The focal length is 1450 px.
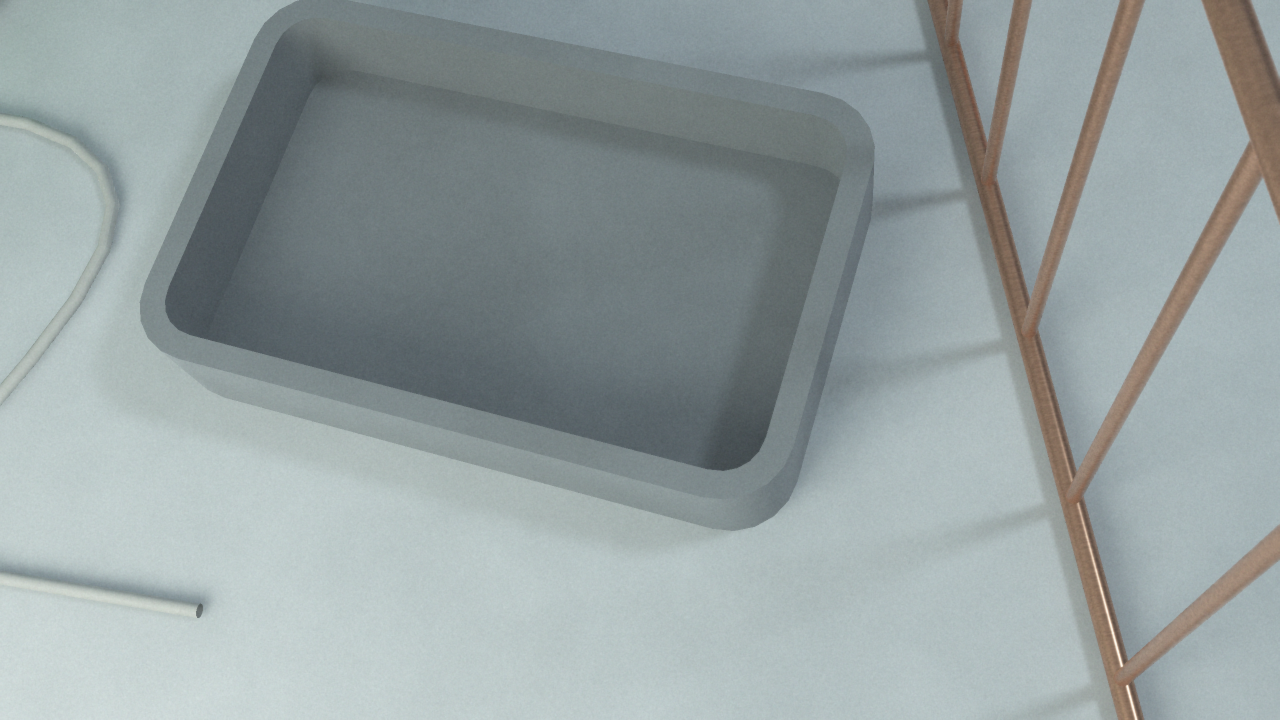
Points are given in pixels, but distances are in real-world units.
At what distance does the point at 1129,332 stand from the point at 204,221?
25.2cm

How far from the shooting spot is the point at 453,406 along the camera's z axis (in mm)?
367

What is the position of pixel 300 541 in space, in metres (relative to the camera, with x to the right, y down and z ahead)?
(-0.092, 0.049, 0.393)

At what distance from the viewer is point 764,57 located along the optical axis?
42.7 cm

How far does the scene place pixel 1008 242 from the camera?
1.276 ft

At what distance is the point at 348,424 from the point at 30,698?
0.111m

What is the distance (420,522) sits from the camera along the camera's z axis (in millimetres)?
390

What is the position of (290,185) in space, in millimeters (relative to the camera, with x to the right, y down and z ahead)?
(-104, -52, 430)

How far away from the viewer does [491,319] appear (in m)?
0.405

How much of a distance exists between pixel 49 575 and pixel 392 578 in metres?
0.098

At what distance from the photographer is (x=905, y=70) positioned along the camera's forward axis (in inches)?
16.52

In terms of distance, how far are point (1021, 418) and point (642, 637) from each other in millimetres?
114

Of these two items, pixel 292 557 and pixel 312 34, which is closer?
pixel 292 557

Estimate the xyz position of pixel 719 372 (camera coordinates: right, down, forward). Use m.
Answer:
(0.021, 0.003, 0.391)

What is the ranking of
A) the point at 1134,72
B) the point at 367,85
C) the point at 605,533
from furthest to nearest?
the point at 367,85 → the point at 1134,72 → the point at 605,533

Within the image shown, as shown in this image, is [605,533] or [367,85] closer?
[605,533]

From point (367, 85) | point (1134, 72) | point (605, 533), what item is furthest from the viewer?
point (367, 85)

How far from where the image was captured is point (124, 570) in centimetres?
39.6

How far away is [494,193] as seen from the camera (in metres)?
0.420

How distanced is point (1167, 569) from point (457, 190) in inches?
8.62

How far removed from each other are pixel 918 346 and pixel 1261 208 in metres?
0.100

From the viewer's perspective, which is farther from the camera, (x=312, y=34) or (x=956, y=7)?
(x=312, y=34)

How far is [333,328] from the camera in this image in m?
0.411
